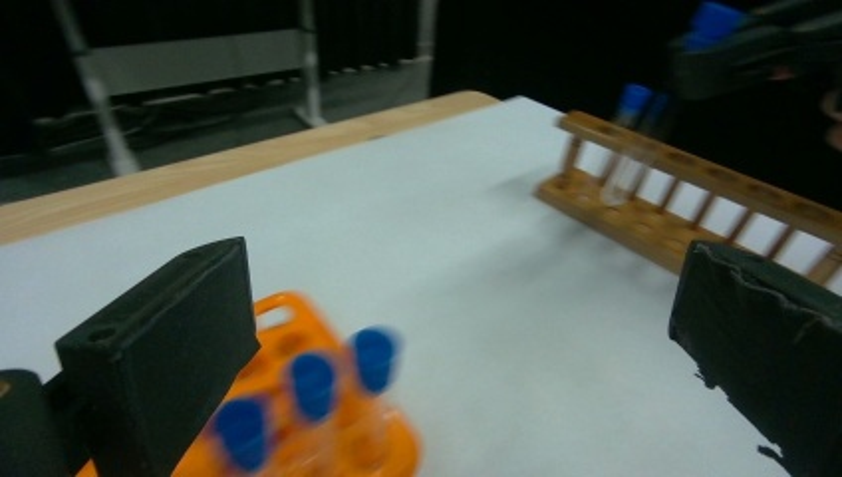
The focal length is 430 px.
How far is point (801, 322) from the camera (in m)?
0.061
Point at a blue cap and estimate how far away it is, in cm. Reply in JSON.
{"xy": [241, 422], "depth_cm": 11.6}
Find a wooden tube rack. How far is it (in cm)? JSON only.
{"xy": [638, 223], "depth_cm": 39.4}
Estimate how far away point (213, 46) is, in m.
1.564
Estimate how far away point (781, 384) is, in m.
0.064
